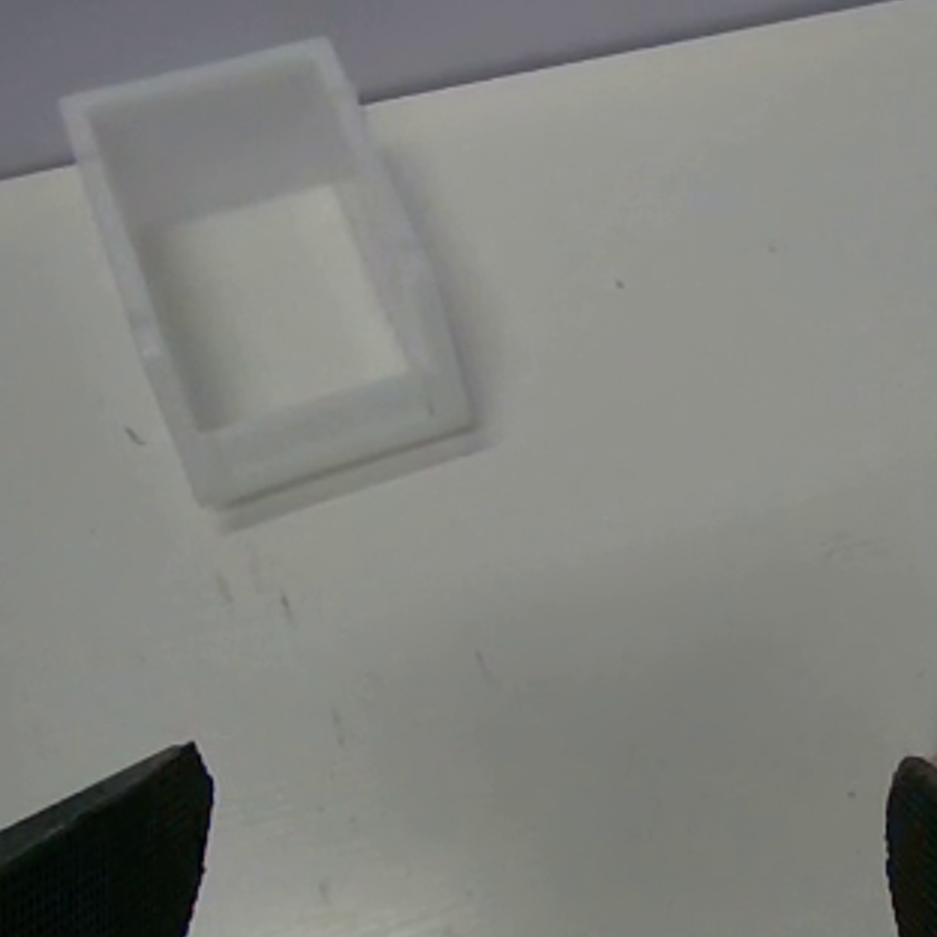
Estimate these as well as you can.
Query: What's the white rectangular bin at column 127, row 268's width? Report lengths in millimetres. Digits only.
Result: 121
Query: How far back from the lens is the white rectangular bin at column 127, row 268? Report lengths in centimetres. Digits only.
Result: 47.3
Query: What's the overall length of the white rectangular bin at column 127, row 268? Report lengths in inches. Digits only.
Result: 7.2
